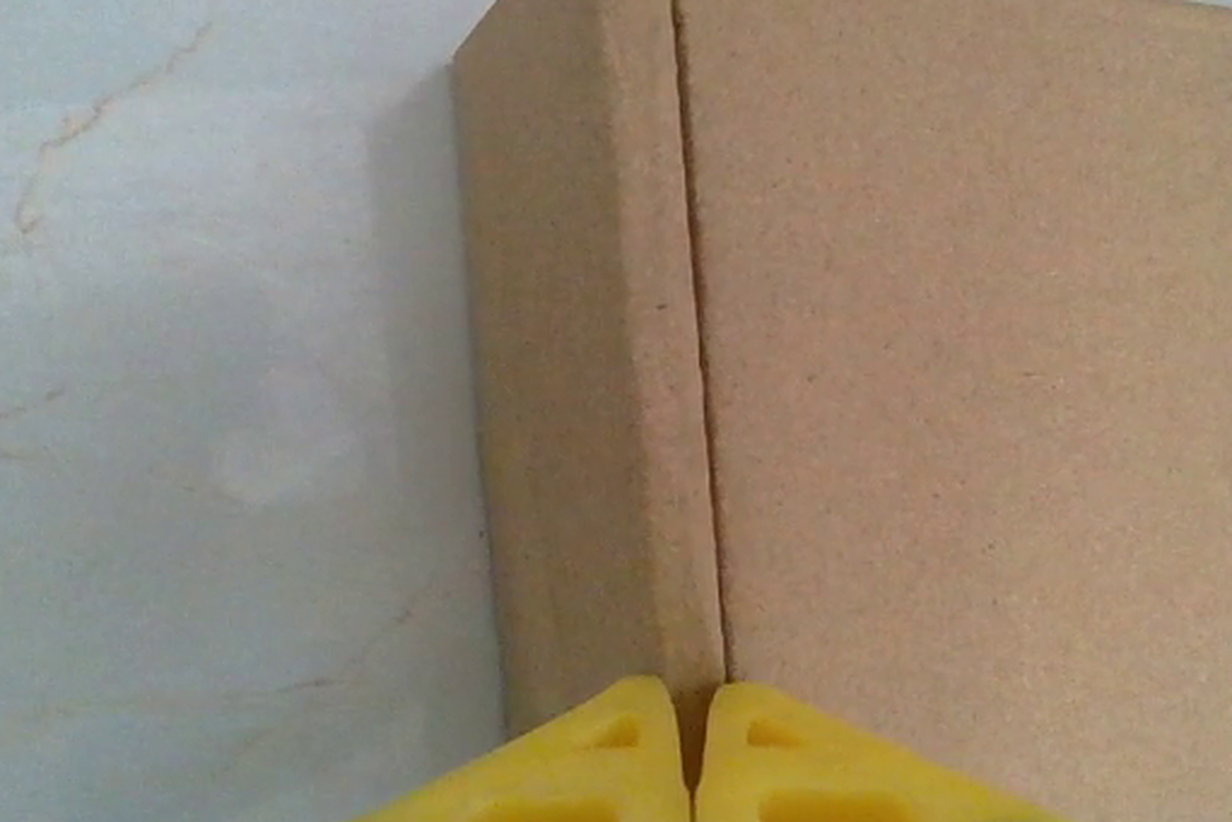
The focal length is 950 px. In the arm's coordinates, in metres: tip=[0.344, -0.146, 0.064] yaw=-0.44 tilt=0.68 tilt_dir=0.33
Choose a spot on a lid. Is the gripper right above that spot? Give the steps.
Lid: at (1066, 362)
Going straight down, the gripper lands at: (586, 669)
Offset right in the picture ≈ 0.051 m
Offset up in the picture ≈ 0.037 m
Picture right, in the arm's axes = (cos(yaw), sin(yaw)) = (cos(-0.44), sin(-0.44)) = (0.905, -0.426)
Picture up, in the arm's axes = (-sin(yaw), cos(yaw)) = (0.426, 0.905)
Move = offset right × picture right + offset up × picture up = 0.051 × (0.905, -0.426) + 0.037 × (0.426, 0.905) = (0.062, 0.012) m
New position = tip + move = (0.344, -0.146) + (0.062, 0.012) = (0.406, -0.134) m
Distance to move = √(0.062² + 0.012²) = 0.063 m
Lined up (within 0.02 m)? 0.063 ≥ 0.02, so no
